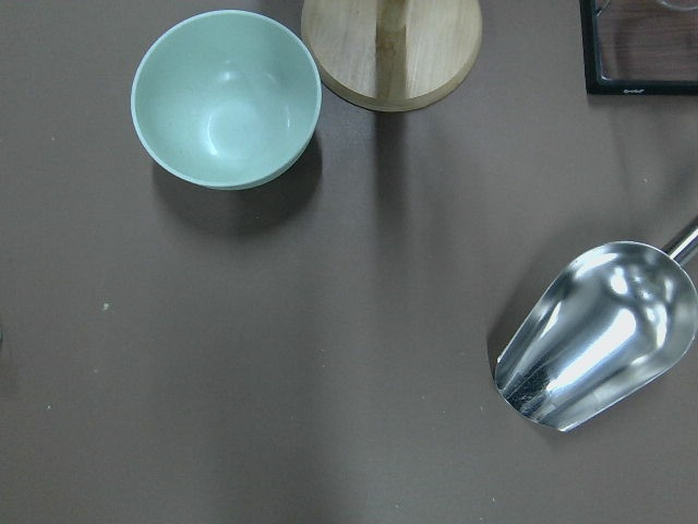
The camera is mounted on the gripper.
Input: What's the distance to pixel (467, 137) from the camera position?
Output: 41.0 centimeters.
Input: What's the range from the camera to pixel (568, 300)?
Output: 36.3 centimeters.
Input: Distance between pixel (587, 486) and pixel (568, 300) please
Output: 13.6 centimeters.
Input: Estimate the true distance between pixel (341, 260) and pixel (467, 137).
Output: 14.4 centimeters.
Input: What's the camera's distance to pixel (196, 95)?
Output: 39.4 centimeters.
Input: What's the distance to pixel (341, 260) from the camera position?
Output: 39.4 centimeters.
